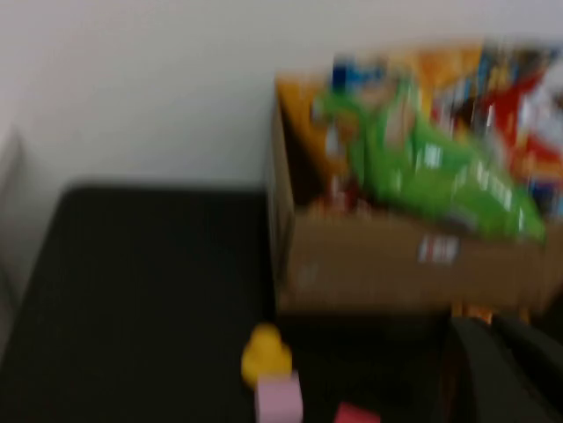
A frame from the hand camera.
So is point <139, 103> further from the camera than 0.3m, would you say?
Yes.

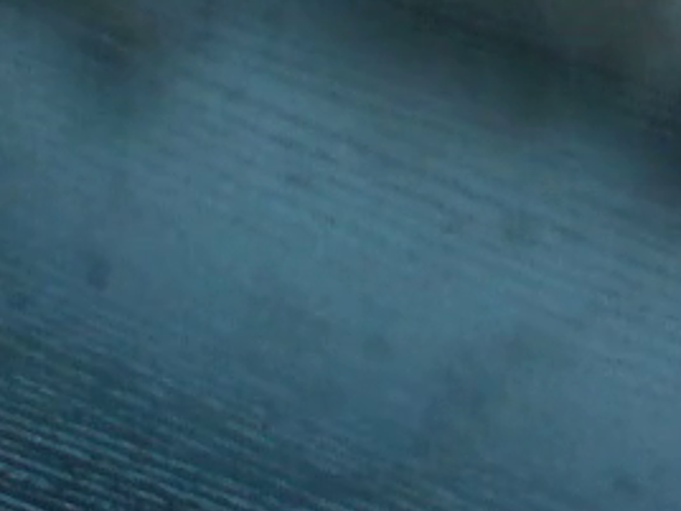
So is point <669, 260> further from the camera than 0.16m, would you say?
Yes.

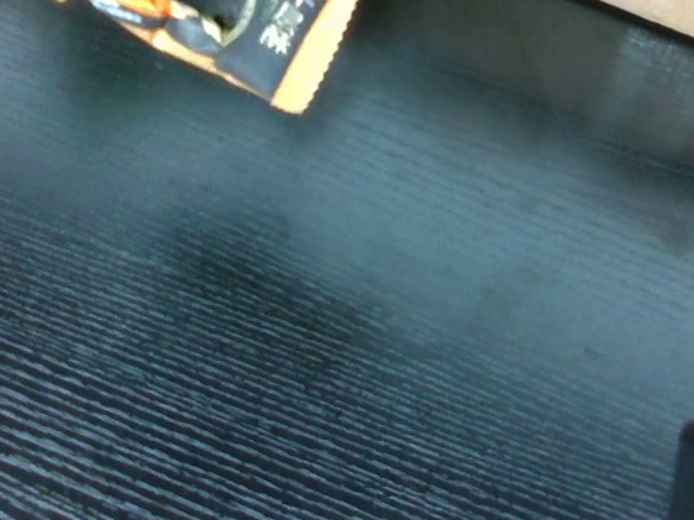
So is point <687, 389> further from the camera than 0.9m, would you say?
No.

